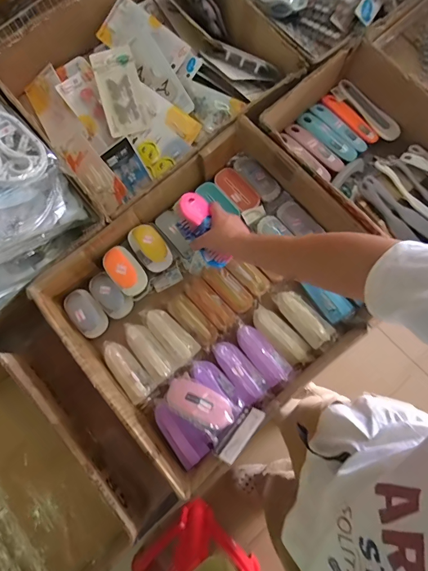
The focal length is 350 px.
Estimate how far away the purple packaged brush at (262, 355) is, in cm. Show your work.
Opposite edges: (237, 329), (286, 381)
Physical span across the line of sight ≈ 14.8 cm
Apparent span = √((286 − 237)² + (381 − 329)²) = 71 px
Distance = focal length × physical span / apparent span = 350 × 14.8 / 71 = 73.0 cm
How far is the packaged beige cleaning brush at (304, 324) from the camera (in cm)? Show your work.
Opposite edges: (278, 292), (327, 341)
Physical span across the line of sight ≈ 14.7 cm
Apparent span = √((327 − 278)² + (341 − 292)²) = 69 px
Distance = focal length × physical span / apparent span = 350 × 14.7 / 69 = 74.6 cm
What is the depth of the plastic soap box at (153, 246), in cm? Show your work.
Opposite edges: (136, 226), (165, 270)
Physical span across the line of sight ≈ 11.1 cm
Apparent span = √((165 − 136)² + (270 − 226)²) = 53 px
Distance = focal length × physical span / apparent span = 350 × 11.1 / 53 = 73.3 cm
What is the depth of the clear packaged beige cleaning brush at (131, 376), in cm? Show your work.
Opposite edges: (104, 341), (147, 398)
Physical span across the line of sight ≈ 14.6 cm
Apparent span = √((147 − 104)² + (398 − 341)²) = 71 px
Distance = focal length × physical span / apparent span = 350 × 14.6 / 71 = 72.0 cm
